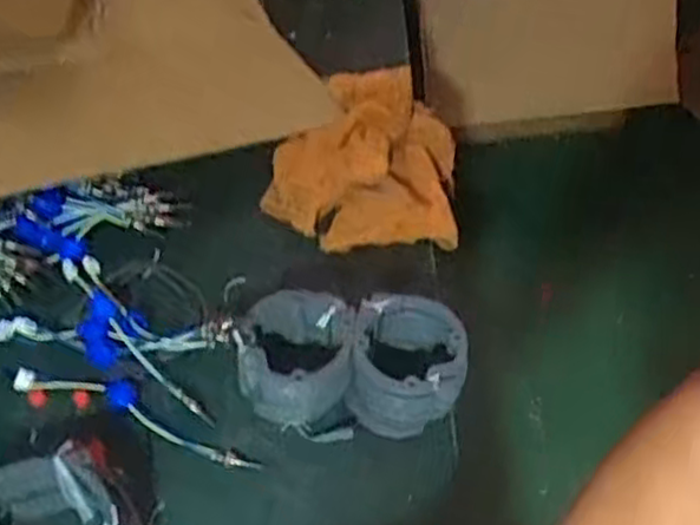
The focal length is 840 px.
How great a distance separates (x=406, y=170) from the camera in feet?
3.059

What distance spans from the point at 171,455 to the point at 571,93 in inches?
55.08

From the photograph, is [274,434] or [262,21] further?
[262,21]

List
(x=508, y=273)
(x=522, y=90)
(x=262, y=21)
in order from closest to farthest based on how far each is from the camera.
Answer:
(x=262, y=21)
(x=522, y=90)
(x=508, y=273)

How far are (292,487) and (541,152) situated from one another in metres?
1.486

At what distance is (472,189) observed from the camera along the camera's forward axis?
2.105 m

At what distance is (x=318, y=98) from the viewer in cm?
105.3

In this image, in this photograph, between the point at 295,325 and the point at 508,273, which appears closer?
the point at 295,325

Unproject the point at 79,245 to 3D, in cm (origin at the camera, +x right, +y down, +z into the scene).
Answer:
(-27.7, -1.7, 87.0)

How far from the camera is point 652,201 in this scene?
2.063 metres

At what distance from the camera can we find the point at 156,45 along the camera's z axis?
1.091 metres

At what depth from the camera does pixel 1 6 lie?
1.072m

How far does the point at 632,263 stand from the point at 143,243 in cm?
158.5

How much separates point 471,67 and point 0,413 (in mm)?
1304

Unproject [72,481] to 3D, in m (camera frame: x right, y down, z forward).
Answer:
(-0.218, 0.173, 0.663)

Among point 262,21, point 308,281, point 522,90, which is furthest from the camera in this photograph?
point 522,90

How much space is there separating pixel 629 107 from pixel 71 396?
5.075 ft

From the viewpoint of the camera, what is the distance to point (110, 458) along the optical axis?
73.4cm

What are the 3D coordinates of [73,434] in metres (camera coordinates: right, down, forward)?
(-0.244, 0.153, 0.747)

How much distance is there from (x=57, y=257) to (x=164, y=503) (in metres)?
0.292

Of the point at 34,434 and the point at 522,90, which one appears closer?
the point at 34,434

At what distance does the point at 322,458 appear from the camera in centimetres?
74.5

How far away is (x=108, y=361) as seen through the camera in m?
0.788
